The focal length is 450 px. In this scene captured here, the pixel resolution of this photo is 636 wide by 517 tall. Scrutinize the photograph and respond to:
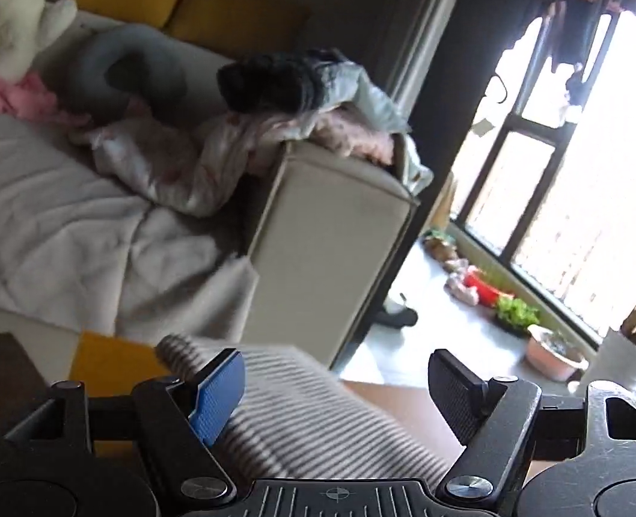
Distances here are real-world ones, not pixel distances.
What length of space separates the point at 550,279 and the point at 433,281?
0.789 metres

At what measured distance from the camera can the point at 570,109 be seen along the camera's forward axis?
2527 mm

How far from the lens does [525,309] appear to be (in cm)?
237.4

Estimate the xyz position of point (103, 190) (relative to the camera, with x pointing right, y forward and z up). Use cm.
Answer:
(-37.4, 71.4, 11.7)

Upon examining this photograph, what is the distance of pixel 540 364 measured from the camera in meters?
1.981

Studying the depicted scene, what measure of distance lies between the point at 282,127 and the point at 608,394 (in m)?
0.664

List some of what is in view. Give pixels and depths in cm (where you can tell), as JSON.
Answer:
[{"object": "striped cloth", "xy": [309, 417]}, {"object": "counter", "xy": [394, 402]}, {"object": "sofa", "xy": [33, 187], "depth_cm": 62.9}]

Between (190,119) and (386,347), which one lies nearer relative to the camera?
(190,119)

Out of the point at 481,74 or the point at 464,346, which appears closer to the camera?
the point at 481,74

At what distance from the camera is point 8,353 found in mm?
557

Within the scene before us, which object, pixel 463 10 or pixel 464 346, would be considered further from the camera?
pixel 464 346

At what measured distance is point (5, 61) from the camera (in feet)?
2.738

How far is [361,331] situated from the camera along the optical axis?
60.28 inches

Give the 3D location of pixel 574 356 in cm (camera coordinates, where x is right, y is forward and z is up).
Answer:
(131.4, 200.7, -51.2)

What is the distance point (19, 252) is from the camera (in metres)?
0.596

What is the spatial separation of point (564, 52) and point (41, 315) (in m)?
2.870

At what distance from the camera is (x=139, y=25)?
992 millimetres

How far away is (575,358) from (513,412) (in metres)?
2.344
